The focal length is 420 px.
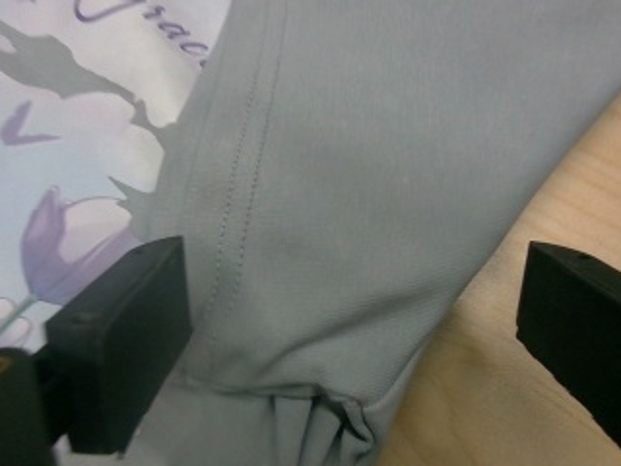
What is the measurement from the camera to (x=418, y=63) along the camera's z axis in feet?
0.37

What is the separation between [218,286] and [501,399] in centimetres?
7.8

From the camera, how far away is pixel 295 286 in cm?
9.2

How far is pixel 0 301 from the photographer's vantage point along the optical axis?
112 mm

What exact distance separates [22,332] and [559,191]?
0.512 feet

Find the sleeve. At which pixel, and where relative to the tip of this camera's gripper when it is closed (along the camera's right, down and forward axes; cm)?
(371, 146), offset (0.4, -2.7, -1.2)

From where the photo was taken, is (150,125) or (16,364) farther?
(150,125)

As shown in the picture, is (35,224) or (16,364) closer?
(16,364)

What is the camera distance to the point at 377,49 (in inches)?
4.55

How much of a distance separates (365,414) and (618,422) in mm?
43

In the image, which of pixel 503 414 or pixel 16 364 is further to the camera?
pixel 503 414

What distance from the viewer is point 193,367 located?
0.290ft

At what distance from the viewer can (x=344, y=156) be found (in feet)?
0.33

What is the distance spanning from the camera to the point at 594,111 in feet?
0.40

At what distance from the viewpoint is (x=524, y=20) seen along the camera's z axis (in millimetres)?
119

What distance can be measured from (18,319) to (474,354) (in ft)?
0.39

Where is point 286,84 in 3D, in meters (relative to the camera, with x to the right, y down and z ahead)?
(-0.006, -0.038, 0.109)

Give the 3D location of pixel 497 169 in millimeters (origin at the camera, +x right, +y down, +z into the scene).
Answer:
(45, -15, 100)
